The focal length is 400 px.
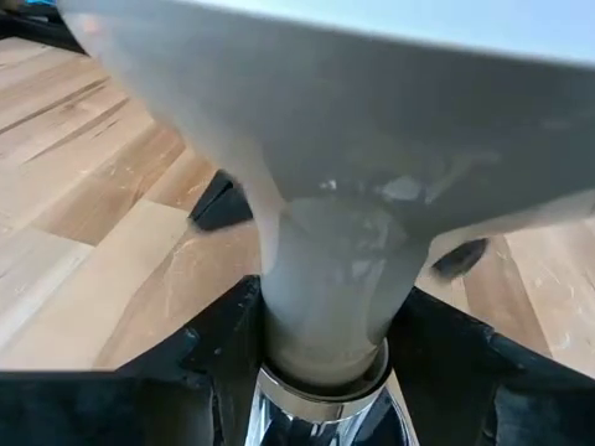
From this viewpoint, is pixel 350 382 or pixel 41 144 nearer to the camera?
pixel 350 382

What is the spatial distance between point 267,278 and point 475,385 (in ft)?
0.138

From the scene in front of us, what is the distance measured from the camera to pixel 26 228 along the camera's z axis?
0.206m

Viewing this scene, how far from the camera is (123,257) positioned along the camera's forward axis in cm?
20.6

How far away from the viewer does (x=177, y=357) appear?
62 millimetres

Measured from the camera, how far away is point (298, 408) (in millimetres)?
92

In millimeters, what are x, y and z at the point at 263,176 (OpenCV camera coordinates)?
(-5, -7, 62)

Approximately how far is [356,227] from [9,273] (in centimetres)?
19.1

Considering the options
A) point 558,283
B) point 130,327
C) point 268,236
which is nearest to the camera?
point 268,236

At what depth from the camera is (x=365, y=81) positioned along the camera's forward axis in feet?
0.154

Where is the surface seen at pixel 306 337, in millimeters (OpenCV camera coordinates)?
(2, 24, 85)

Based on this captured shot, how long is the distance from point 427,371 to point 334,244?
0.109 ft

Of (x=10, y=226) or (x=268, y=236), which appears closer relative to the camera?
(x=268, y=236)

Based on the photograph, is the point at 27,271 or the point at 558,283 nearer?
the point at 27,271

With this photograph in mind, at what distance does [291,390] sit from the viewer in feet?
0.300

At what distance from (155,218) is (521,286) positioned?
8.87 inches

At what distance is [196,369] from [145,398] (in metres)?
0.022

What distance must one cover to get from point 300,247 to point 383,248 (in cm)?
1.4

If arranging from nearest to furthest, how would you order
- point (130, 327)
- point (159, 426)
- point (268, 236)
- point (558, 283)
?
point (159, 426) → point (268, 236) → point (130, 327) → point (558, 283)

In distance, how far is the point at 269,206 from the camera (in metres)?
0.067

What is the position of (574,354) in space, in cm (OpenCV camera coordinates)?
(14.7, 7.0, 21.9)

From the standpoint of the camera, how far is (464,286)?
0.241 m

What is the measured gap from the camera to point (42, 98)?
0.306 m
